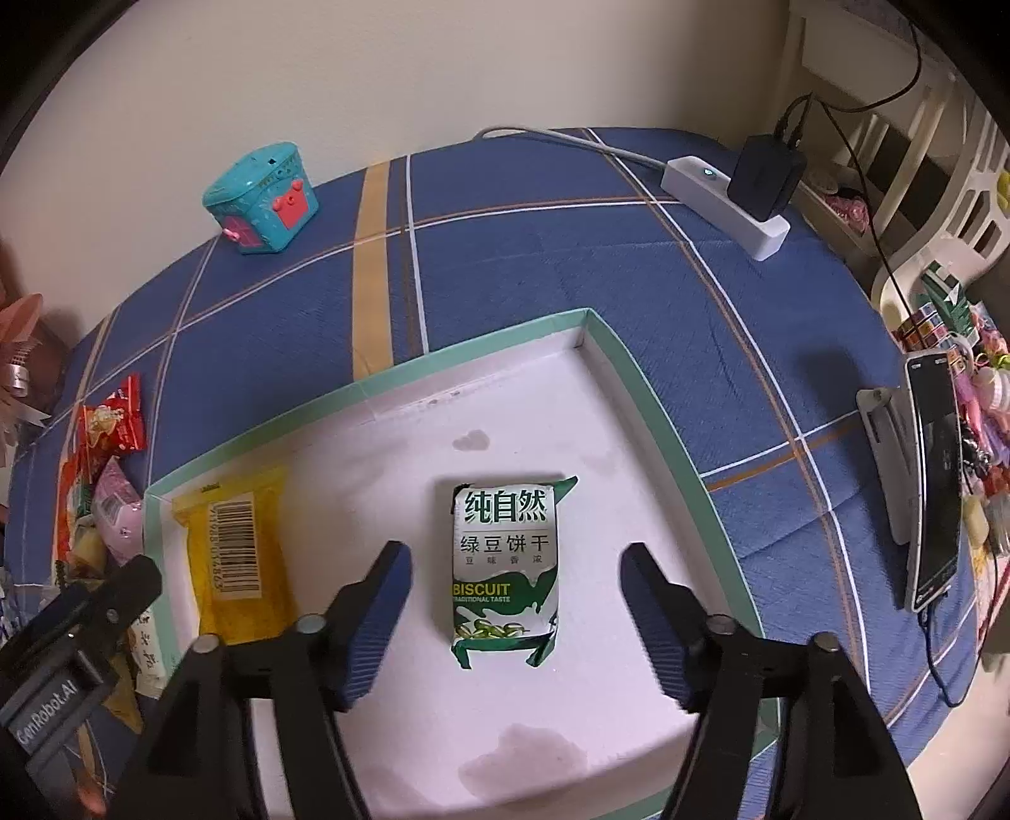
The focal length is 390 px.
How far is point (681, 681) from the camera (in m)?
0.064
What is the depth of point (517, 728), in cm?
14.0
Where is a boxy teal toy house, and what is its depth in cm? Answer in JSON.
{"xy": [262, 199], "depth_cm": 21.9}
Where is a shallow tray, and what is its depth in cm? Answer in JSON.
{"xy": [657, 410], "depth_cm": 16.4}
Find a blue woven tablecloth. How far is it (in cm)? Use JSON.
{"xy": [537, 265], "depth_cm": 23.3}
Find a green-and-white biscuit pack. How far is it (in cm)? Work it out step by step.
Position in the image: (505, 571)
Edge pixels: (451, 572), (558, 573)
Apparent size = sqrt((558 - 451)^2 + (573 - 572)^2) = 107 px
True size ≈ 4.0 cm
Distance from the camera = focal length * true size / apparent size = 390 * 4.0 / 107 = 14.6 cm
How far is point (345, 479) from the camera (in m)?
0.186
